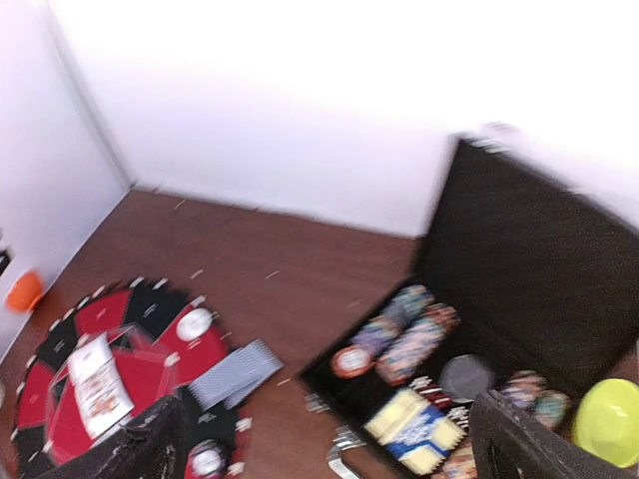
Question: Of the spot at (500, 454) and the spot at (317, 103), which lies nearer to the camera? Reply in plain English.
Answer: The spot at (500, 454).

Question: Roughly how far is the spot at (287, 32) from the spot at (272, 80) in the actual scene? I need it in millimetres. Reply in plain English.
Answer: Looks like 81 mm.

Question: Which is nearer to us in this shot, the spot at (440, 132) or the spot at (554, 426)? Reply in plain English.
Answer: The spot at (554, 426) is closer to the camera.

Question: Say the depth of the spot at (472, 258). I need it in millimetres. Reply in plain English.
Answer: Somewhere near 381 mm.

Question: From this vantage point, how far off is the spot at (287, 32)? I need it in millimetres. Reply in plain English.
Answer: The spot at (287, 32) sits about 389 mm away.

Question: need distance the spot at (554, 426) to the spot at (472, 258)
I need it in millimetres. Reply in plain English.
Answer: Around 229 mm, point to point.

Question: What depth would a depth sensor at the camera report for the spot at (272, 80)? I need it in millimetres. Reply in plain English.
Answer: The depth is 453 mm.

